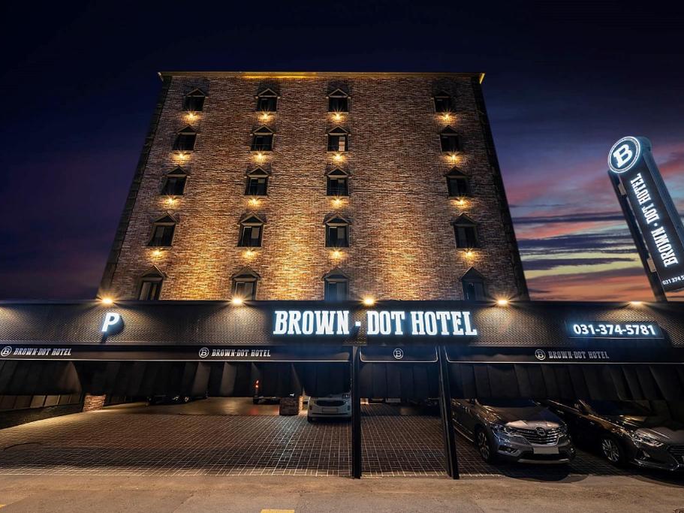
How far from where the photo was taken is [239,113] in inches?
777

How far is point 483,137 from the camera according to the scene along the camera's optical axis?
18.9 m

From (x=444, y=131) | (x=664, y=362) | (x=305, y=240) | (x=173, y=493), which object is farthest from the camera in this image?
(x=444, y=131)

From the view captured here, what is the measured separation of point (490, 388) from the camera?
9.93 meters

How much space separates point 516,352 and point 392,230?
845 centimetres

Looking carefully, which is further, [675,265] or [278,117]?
[278,117]

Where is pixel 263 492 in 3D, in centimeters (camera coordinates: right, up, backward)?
(-203, -613, -747)

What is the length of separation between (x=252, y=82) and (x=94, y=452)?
2250cm

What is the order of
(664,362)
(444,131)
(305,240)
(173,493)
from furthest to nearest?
(444,131) → (305,240) → (664,362) → (173,493)

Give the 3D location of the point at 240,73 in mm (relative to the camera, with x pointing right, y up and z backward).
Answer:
(-7428, 13385, -20978)

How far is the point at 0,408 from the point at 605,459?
81.6 ft

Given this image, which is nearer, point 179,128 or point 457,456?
point 457,456

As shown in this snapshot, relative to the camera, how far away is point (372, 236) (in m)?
16.0

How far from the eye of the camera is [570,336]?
10486 mm

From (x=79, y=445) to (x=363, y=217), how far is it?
15807 millimetres

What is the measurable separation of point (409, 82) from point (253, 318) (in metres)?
19.9

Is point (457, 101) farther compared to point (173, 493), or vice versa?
point (457, 101)

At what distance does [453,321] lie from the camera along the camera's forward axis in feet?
34.2

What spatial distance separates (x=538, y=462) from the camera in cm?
858

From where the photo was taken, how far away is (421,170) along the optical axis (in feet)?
58.4

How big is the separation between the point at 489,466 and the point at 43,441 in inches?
670

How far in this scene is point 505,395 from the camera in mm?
9811

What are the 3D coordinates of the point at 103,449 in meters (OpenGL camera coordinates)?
(-8.89, -7.17, -10.68)
